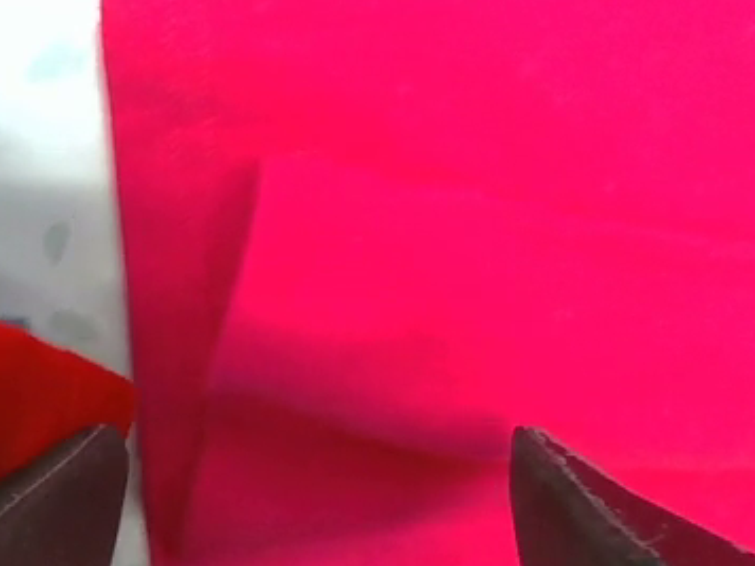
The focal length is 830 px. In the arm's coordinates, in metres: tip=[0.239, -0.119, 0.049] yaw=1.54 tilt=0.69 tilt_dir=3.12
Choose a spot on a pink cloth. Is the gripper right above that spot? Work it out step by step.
Pink cloth: at (724, 22)
Spot straight below the gripper: (320, 399)
Error right in the picture ~ 0.084 m
Error up in the picture ~ 0.081 m
Picture right, in the arm's axes = (cos(yaw), sin(yaw)) = (cos(1.54), sin(1.54)) = (0.031, 1.000)
Picture up, in the arm's axes = (-sin(yaw), cos(yaw)) = (-1.000, 0.031)
Move = error right * picture right + error up * picture up = 0.084 * (0.031, 1.000) + 0.081 * (-1.000, 0.031) = (-0.078, 0.087) m
Target = tip + move = (0.239, -0.119) + (-0.078, 0.087) = (0.161, -0.032) m
Length of the move = sqrt((-0.078)**2 + 0.087**2) = 0.117 m
Lined up (within 0.02 m)? 0.117 >= 0.02, so no
